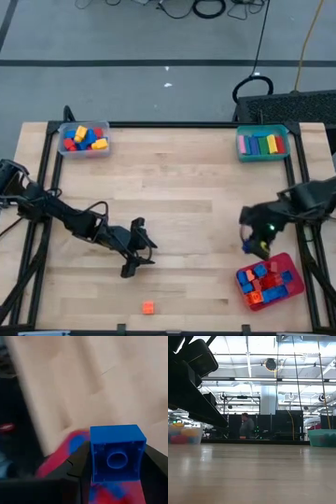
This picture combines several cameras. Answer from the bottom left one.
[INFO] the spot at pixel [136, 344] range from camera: 7.5 inches.
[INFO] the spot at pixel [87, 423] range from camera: 10.0 inches.
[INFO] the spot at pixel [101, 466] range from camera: 3.5 inches.
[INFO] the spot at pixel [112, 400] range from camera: 8.7 inches.
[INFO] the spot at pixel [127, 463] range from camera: 3.4 inches.
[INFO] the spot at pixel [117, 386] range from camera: 8.4 inches.
